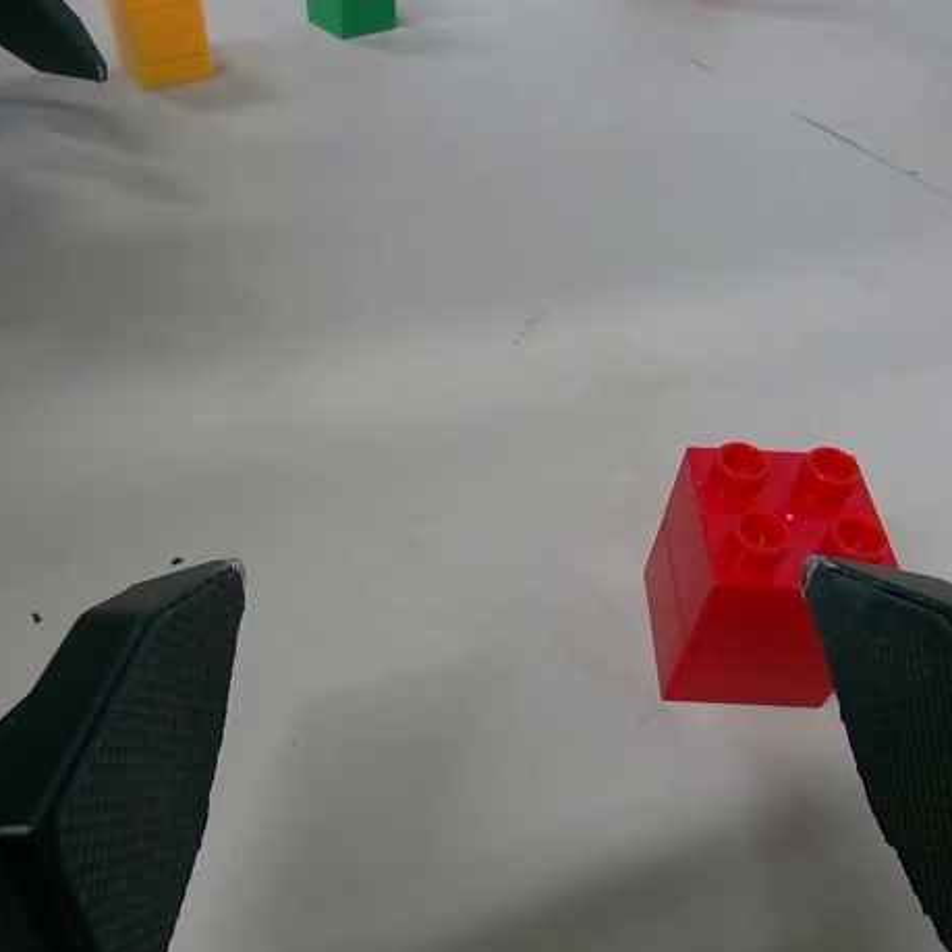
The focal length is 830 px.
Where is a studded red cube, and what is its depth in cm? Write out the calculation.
Pixel: (751, 509)
Opposite edges: (763, 704), (775, 453)
Size in the image = sqrt((775 - 763)^2 + (704 - 453)^2) = 251 px
Real size: about 4.2 cm
Depth = focal length * real size / size in the image = 830 * 4.2 / 251 = 13.9 cm
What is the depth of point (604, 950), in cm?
10.9
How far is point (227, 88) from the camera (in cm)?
32.7
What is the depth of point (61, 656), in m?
0.070
